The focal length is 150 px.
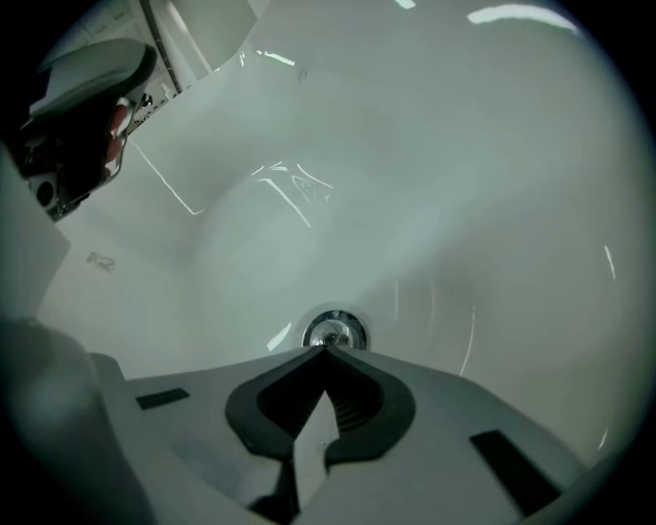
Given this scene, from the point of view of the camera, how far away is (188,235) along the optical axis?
386 millimetres

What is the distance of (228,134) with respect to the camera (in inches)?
13.99

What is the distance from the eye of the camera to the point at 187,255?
369 mm

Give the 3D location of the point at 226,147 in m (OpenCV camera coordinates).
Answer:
(-0.338, -0.387, 0.377)

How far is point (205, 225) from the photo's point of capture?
399 millimetres

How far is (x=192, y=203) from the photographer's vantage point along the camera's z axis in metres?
0.398

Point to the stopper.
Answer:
[333,331]

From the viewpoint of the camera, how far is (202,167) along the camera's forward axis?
0.382 meters

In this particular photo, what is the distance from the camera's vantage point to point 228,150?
15.07 inches

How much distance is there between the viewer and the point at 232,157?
1.292 ft
